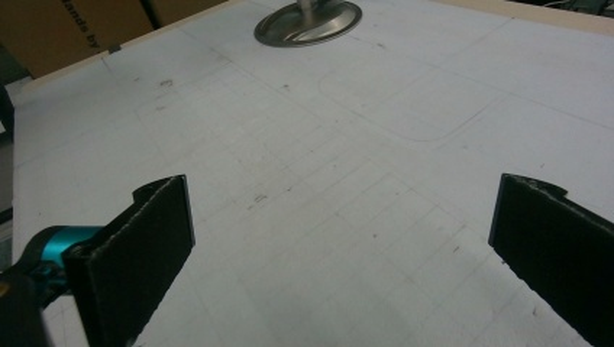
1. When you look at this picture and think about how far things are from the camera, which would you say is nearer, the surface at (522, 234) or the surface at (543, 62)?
surface at (522, 234)
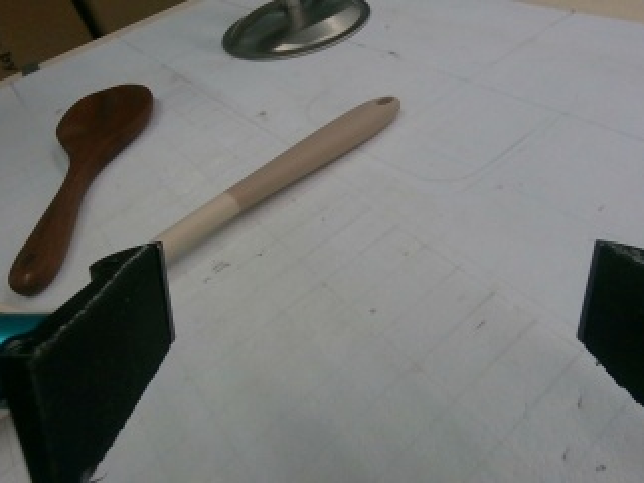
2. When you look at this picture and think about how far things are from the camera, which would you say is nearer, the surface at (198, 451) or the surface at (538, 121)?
surface at (198, 451)
